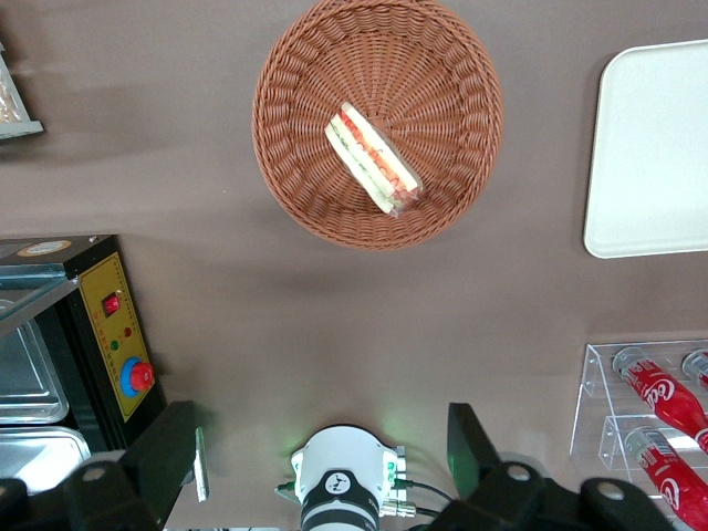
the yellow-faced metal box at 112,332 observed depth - 59.2 cm
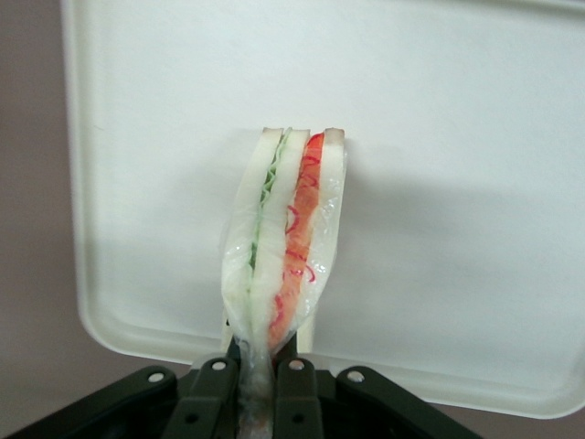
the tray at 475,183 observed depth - 22.1 cm
